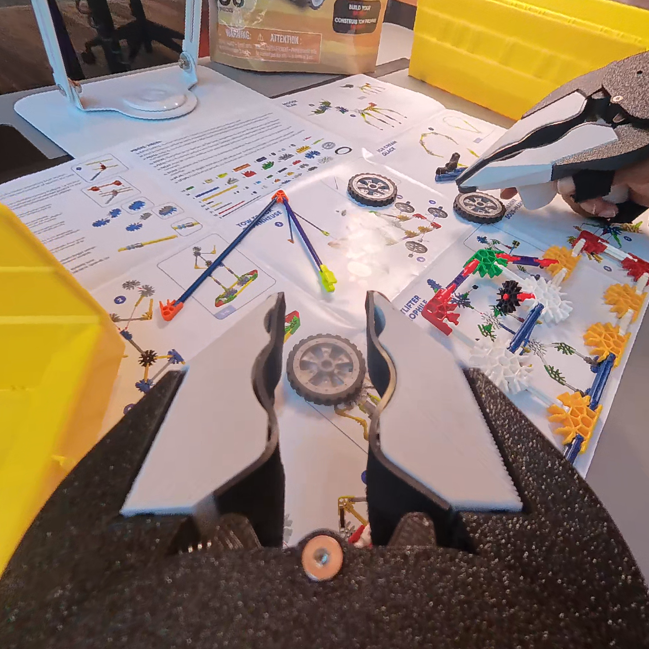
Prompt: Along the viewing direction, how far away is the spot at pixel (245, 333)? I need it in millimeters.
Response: The spot at pixel (245, 333) has a depth from the camera of 109 millimeters.

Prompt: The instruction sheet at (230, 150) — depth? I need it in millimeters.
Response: In camera coordinates, the instruction sheet at (230, 150) has a depth of 352 millimeters.

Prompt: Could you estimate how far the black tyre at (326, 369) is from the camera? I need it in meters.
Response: Along the camera's viewing axis, the black tyre at (326, 369) is 0.201 meters out.

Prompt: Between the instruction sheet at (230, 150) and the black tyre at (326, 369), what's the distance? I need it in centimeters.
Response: A string stretched from the instruction sheet at (230, 150) to the black tyre at (326, 369) would measure 26.3 centimeters.

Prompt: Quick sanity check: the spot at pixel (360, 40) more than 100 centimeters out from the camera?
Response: No

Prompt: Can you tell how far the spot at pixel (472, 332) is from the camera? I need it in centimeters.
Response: Measured from the camera, the spot at pixel (472, 332) is 23.6 centimeters away.

